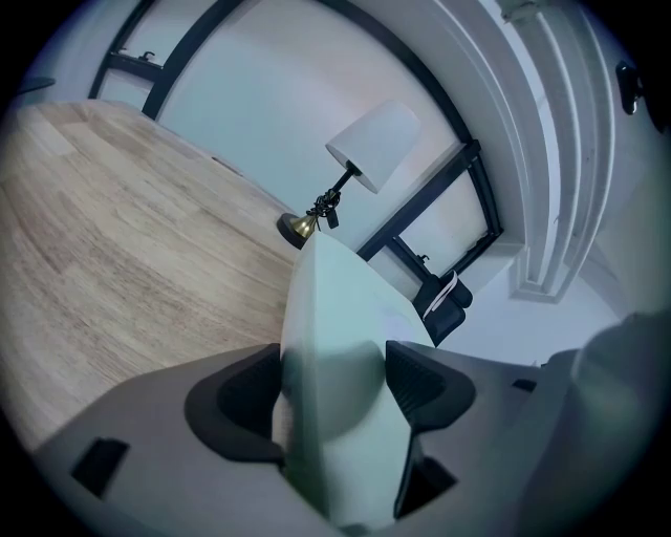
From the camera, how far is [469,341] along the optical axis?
4.604 feet

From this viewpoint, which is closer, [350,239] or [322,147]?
[322,147]

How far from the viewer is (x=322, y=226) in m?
0.92

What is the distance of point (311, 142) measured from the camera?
2.142ft

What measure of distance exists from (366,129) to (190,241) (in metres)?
0.33

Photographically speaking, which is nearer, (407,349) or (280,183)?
(407,349)

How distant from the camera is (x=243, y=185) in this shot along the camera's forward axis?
374 millimetres

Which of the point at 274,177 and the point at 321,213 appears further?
the point at 274,177

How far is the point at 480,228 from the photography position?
41.34 inches

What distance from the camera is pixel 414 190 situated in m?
0.86

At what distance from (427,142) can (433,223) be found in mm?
534

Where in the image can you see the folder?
(337,367)

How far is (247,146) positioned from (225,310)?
865mm

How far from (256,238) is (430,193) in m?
0.97

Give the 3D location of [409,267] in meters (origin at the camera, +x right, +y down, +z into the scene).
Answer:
(0.578, -0.005, 1.165)

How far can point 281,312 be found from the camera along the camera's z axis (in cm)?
20.1

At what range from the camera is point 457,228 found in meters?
1.03

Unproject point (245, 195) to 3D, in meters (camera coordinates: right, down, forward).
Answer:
(-0.222, -0.182, 0.344)
